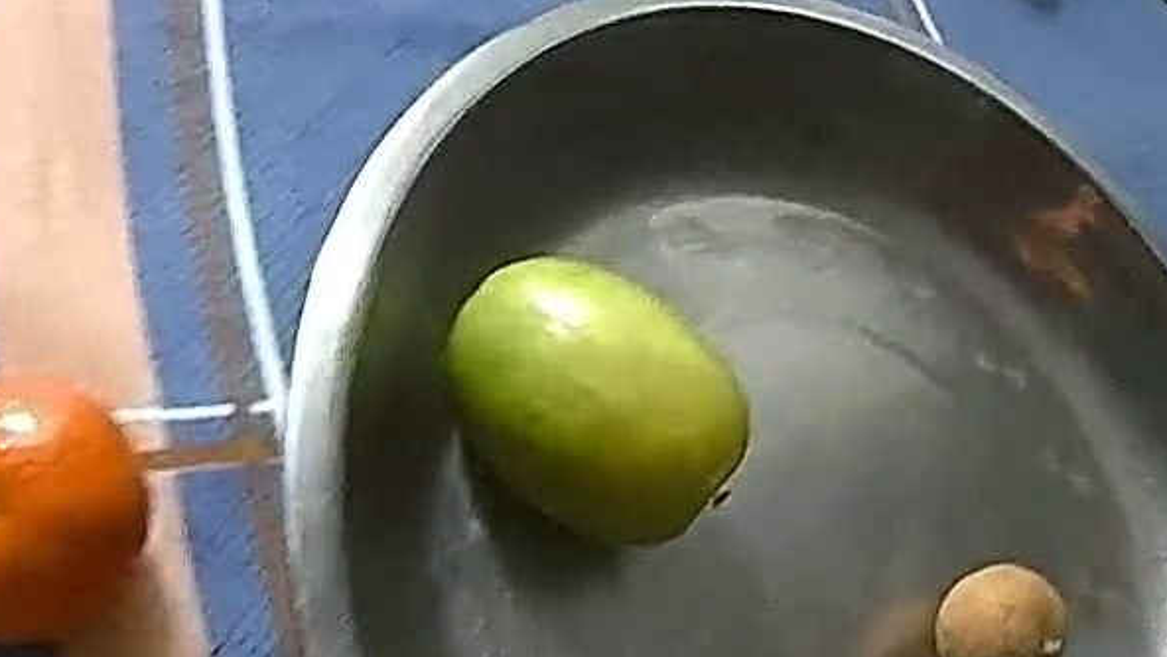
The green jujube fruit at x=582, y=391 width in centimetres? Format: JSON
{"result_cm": 4.9}
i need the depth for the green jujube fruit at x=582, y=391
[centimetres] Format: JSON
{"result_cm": 18.0}
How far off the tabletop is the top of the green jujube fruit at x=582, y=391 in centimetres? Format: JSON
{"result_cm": 3.5}
